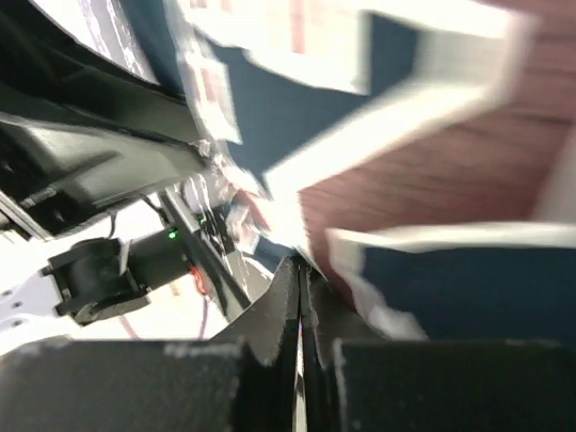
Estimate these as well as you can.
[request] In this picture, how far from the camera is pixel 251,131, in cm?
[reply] 9.8
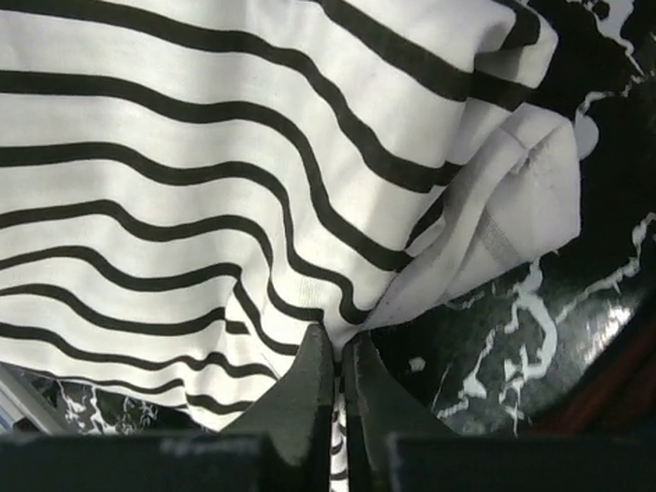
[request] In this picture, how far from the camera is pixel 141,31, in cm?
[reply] 13.9
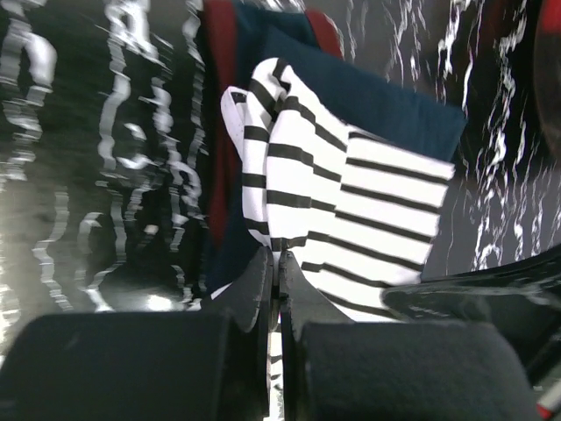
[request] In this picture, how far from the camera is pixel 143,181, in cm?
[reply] 23.5
